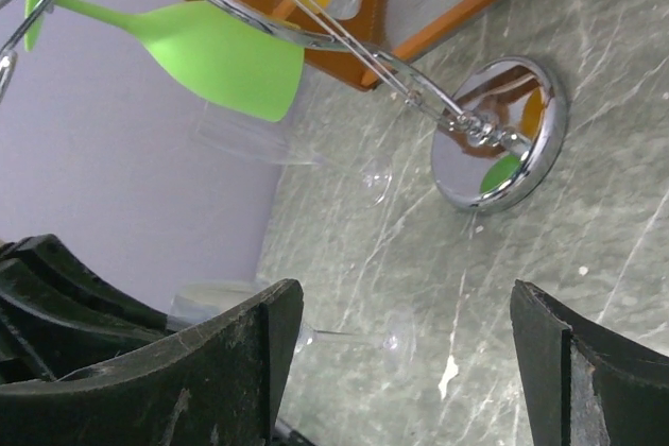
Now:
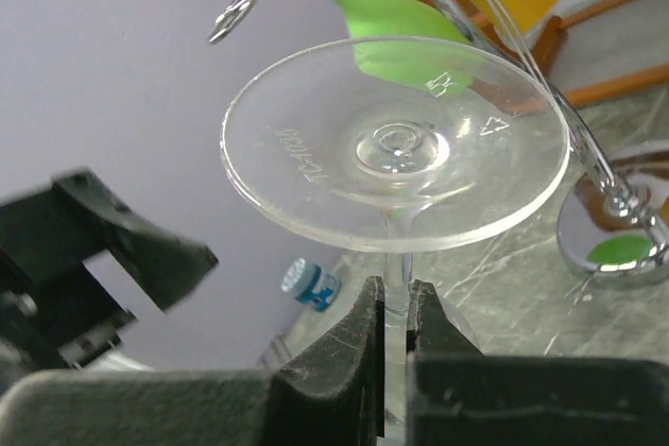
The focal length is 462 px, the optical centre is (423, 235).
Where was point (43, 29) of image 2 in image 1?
out of view
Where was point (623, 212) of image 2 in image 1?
[483, 140]
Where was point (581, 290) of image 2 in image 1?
[472, 224]
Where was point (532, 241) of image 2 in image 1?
[418, 195]
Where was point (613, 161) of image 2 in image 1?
[460, 98]
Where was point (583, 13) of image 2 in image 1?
out of view
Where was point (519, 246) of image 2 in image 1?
[409, 204]
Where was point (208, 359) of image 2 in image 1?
hidden
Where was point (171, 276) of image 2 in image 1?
moved
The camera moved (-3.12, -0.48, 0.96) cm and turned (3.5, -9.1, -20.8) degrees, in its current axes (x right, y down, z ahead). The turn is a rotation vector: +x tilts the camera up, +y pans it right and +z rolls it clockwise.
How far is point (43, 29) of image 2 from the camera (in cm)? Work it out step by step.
In image 1: out of view, so can't triangulate
Depth ~ 59.9 cm
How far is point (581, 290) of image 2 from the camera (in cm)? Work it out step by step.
In image 1: (472, 224)
Lens distortion: small
Without the rotation = (472, 224) rotated by (-3.5, 9.1, 20.8) degrees = (542, 284)
Disparity in x = 542 - 581 = -39 px
Pixels from centre = 542 - 423 = 119 px
Depth = (focal length * move right - pixels from centre * move ahead) / disparity = (462 * (-3.12) - 119 * 0.96) / (-39) = (-1441.44 - 114.24) / (-39) = -1555.68 / (-39) = 39.9 cm
